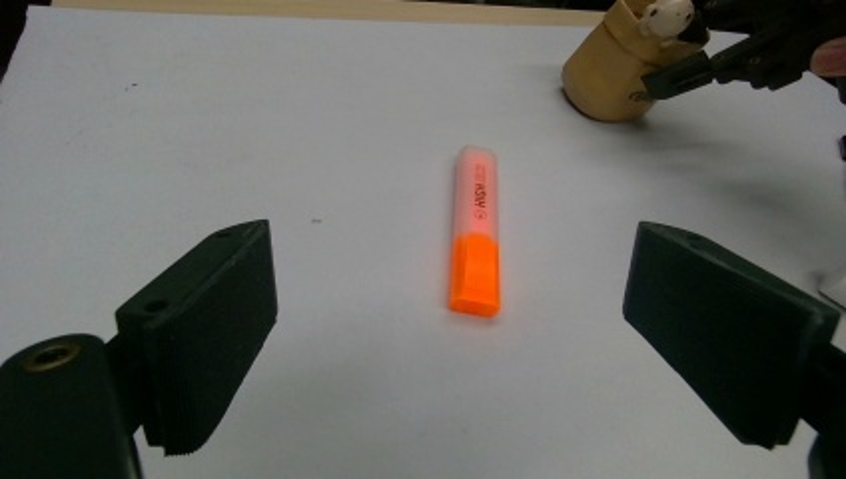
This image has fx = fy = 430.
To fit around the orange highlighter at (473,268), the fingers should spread 0.9 inches.
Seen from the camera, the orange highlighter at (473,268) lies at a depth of 8.4 inches.
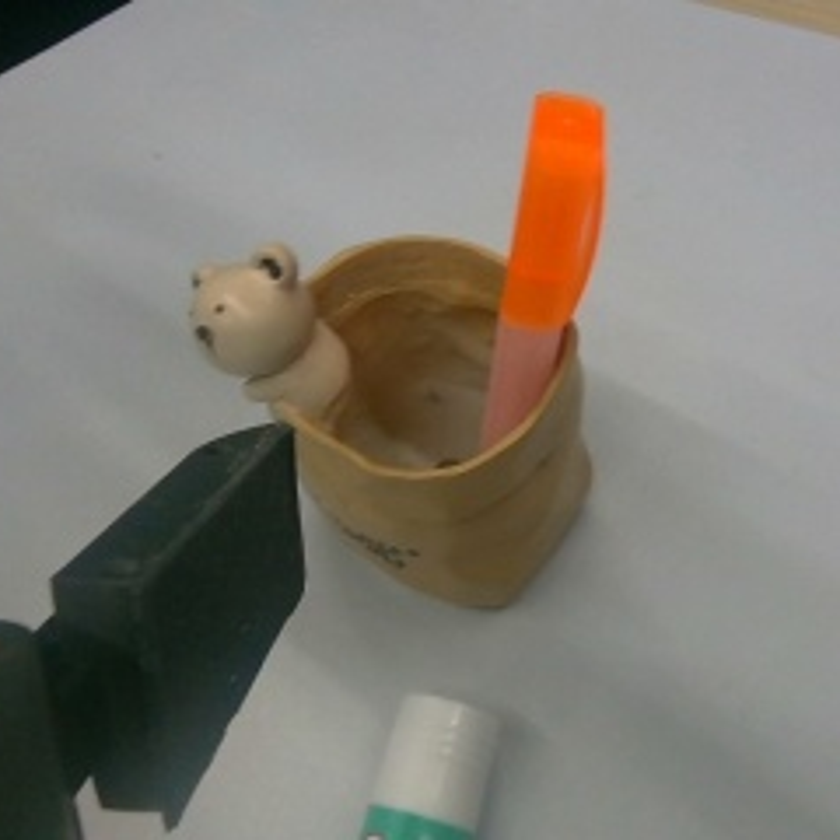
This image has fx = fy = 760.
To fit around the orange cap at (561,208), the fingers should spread 0.6 inches.
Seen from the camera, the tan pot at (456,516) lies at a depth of 6.6 inches.
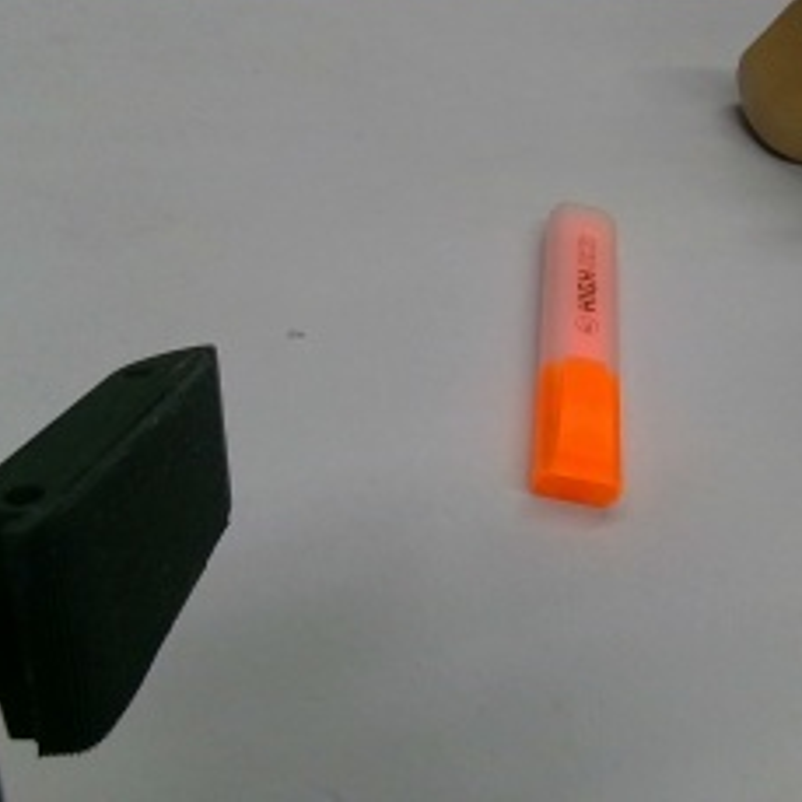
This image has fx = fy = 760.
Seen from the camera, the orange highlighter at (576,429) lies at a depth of 8.3 inches.
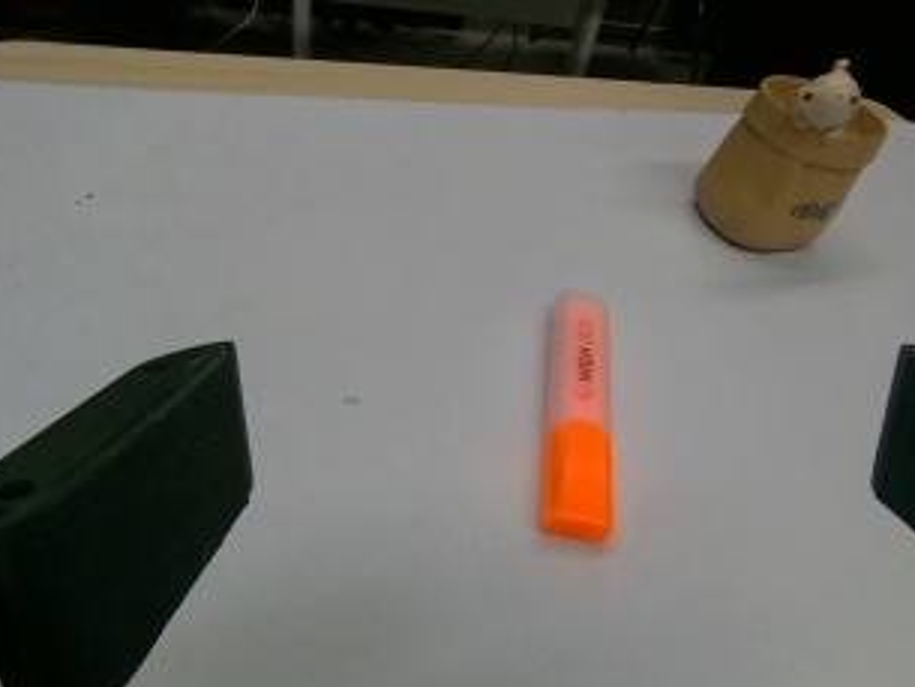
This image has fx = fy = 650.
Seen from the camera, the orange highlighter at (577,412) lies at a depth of 9.7 inches.
